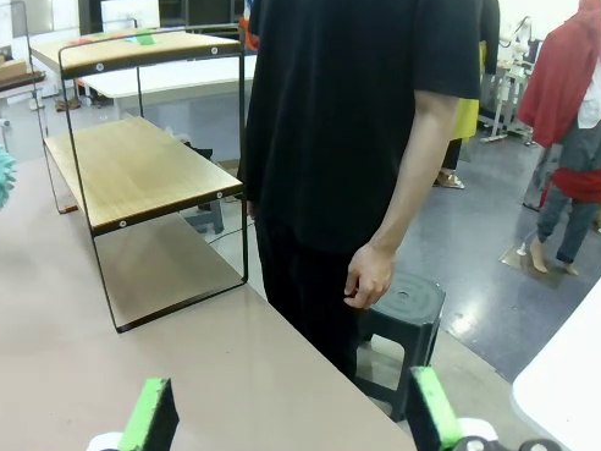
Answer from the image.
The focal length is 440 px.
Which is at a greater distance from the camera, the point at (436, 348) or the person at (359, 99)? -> The point at (436, 348)
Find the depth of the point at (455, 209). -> 282.7 cm
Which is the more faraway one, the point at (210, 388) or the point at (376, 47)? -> The point at (376, 47)
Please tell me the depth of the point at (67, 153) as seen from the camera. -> 65.2 cm
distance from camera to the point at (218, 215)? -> 232.3 cm
